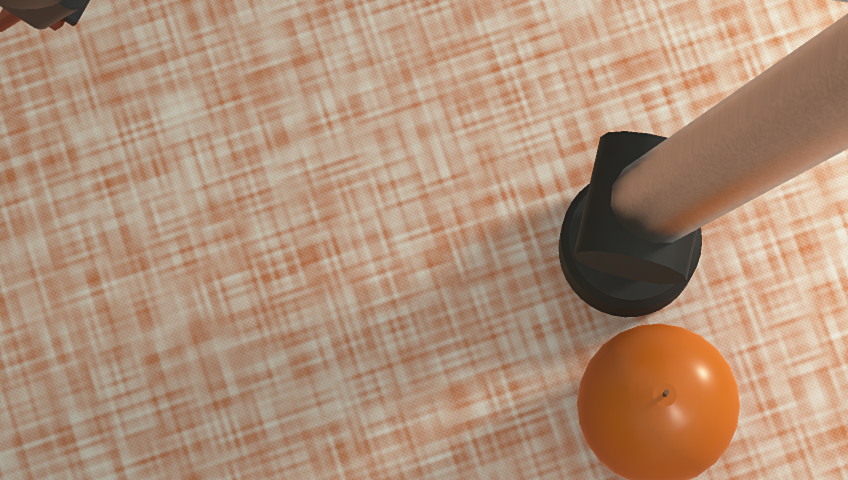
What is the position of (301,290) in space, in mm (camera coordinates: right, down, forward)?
(-66, 27, 1237)

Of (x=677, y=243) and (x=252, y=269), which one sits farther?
(x=252, y=269)

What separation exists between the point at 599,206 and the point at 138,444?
0.948 feet

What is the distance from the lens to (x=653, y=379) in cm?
114.9

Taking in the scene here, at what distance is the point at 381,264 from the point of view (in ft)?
4.067

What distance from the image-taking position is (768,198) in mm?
1244

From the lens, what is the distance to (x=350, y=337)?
1.232 meters

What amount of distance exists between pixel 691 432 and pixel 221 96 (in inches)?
12.68

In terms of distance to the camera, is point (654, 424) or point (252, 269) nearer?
point (654, 424)

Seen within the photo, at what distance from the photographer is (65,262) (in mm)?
1242

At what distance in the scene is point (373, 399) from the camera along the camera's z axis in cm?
122.5

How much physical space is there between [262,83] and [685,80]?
0.233 metres

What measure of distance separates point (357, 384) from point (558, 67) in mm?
207

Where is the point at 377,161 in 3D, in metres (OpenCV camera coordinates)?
(-0.025, -0.043, 1.251)

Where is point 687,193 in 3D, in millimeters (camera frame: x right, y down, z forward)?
(116, -20, 1007)

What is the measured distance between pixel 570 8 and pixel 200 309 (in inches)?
10.36

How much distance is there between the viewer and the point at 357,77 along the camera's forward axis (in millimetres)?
1261

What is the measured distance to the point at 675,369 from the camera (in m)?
1.150

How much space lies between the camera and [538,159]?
1250mm

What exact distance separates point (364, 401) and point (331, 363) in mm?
27
